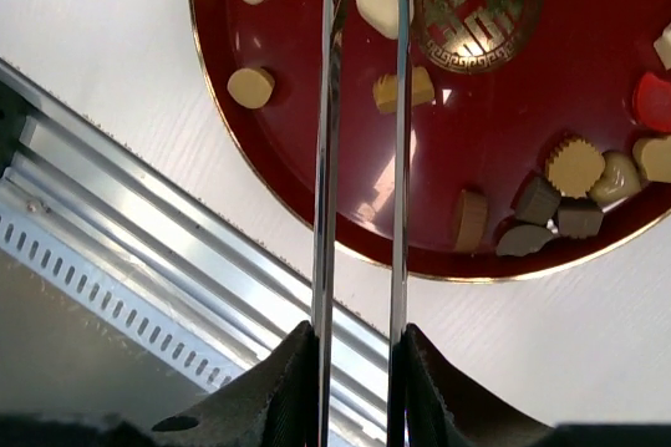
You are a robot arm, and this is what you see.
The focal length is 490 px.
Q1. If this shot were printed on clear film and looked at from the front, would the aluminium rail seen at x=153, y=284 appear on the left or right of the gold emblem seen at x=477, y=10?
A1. Left.

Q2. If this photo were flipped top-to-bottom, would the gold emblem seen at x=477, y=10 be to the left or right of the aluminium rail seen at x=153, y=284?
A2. Right.

